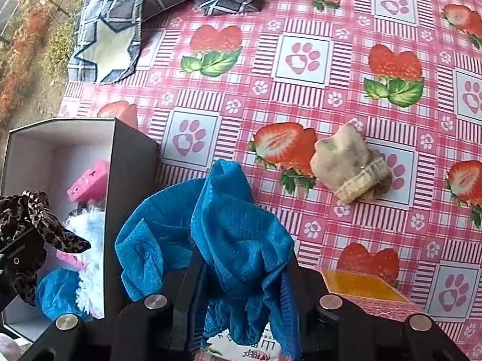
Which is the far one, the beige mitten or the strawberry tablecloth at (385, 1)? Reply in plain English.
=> The strawberry tablecloth is further.
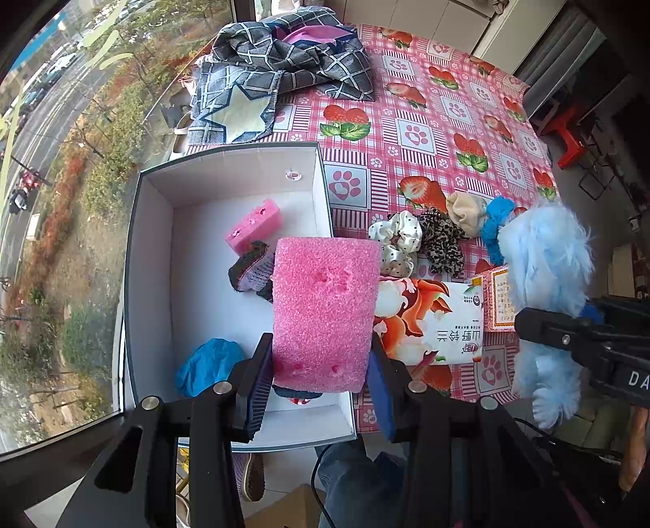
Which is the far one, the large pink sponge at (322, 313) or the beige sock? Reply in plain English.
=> The beige sock is further.
